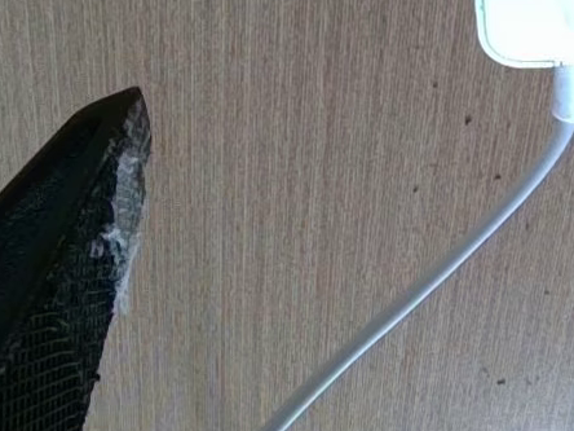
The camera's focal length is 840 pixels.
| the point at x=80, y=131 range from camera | 10.2 centimeters. |
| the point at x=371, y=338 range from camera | 19.2 centimeters. |
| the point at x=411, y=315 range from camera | 18.9 centimeters. |
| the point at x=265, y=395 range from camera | 21.2 centimeters. |
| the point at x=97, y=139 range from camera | 10.1 centimeters. |
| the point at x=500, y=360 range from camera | 18.9 centimeters. |
